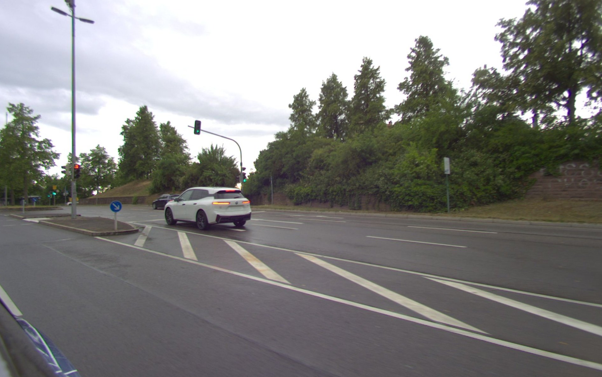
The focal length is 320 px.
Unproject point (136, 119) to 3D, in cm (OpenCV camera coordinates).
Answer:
(-3156, -1282, 5985)

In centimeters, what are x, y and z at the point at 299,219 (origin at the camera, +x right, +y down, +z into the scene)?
(-9, 162, 1714)

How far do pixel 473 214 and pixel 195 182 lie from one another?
3255cm

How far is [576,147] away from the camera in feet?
49.7

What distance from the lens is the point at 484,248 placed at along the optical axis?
786cm

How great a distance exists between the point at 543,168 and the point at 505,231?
7.44 m

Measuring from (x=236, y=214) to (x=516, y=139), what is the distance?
15214 millimetres

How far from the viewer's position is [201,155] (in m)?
40.8

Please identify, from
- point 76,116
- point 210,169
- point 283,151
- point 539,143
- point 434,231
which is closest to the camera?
point 434,231

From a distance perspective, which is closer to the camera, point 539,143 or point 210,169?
point 539,143

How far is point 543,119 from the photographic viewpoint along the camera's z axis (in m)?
19.3

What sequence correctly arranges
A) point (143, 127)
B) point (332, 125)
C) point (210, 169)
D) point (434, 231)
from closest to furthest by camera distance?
1. point (434, 231)
2. point (210, 169)
3. point (332, 125)
4. point (143, 127)

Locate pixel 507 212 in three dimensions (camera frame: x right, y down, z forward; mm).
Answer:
(9560, 1059, 14793)

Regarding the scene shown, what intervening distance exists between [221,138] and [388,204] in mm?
14570

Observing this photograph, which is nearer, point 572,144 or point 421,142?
point 572,144

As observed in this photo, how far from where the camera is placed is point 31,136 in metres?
36.9

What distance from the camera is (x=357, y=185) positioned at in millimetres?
20384

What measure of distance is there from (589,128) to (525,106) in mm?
2900

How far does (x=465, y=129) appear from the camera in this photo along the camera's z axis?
1873cm

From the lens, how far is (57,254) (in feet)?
25.7

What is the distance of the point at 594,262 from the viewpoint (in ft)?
20.9

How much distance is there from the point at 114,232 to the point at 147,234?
1050 millimetres

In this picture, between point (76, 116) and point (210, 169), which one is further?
point (210, 169)
